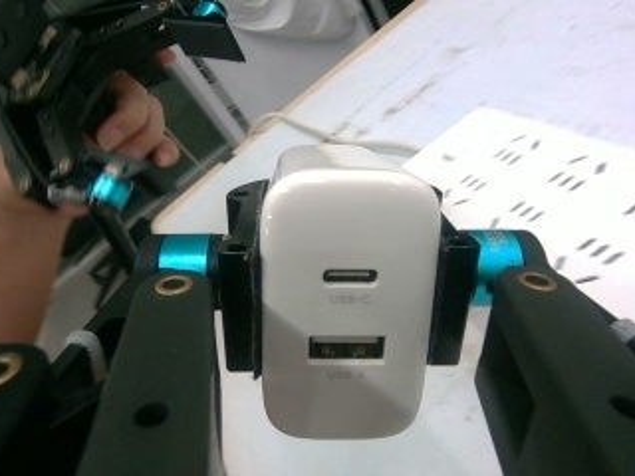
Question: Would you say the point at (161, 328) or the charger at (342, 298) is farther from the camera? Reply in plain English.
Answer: The charger at (342, 298) is further.

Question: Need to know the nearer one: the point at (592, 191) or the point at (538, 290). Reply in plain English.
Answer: The point at (538, 290), it seems.

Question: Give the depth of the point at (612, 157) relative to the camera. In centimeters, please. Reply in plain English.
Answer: 21.8 cm.

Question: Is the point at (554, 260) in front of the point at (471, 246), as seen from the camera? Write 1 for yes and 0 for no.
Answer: 0

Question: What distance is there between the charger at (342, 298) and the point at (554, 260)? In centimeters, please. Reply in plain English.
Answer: It comes to 14.9 cm.

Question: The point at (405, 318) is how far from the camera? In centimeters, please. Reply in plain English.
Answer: It's about 8.8 cm away.

